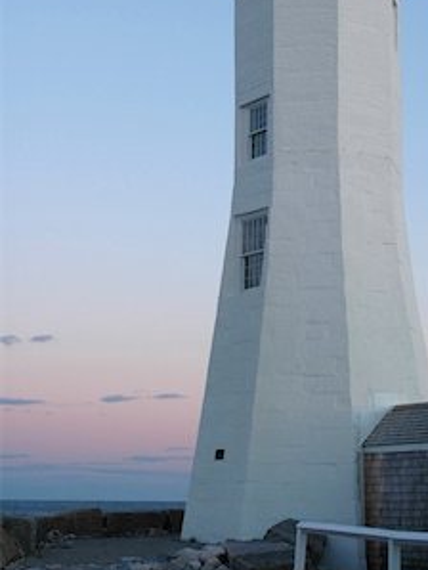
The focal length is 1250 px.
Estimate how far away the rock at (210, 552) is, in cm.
1864.1
